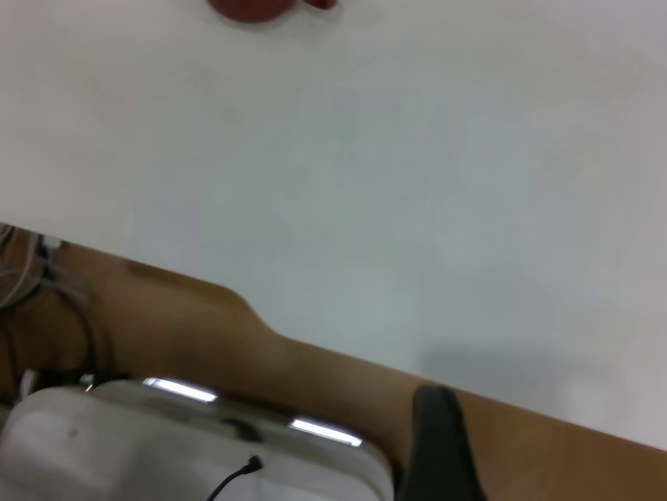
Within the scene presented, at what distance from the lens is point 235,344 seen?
0.670 metres

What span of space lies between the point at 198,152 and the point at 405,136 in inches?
7.03

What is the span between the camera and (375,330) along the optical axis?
51.7 centimetres

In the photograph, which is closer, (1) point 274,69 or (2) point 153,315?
(1) point 274,69

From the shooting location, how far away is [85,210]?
0.557 meters

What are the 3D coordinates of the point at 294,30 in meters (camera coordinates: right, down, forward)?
(-0.029, -0.194, 0.549)

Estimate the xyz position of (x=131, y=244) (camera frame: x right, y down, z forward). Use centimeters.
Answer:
(-16.9, -1.0, 54.9)

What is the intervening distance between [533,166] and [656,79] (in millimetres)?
117

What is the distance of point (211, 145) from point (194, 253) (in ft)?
0.309

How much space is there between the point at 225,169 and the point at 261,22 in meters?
0.131

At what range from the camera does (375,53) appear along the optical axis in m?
0.539

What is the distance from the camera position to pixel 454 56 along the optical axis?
0.530m

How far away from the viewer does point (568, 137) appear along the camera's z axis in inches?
20.23

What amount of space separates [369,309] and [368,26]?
0.240 meters

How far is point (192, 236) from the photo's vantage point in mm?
543

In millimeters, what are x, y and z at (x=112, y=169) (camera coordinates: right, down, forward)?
(-189, -75, 558)

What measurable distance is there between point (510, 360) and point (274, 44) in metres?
0.330

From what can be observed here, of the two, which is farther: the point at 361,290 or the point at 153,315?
the point at 153,315

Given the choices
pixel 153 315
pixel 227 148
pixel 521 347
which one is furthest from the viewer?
pixel 153 315

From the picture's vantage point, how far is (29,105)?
572mm

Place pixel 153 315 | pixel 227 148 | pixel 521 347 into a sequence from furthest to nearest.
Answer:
pixel 153 315 > pixel 227 148 > pixel 521 347

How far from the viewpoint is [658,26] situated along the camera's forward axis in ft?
1.681

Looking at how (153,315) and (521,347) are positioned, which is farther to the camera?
(153,315)
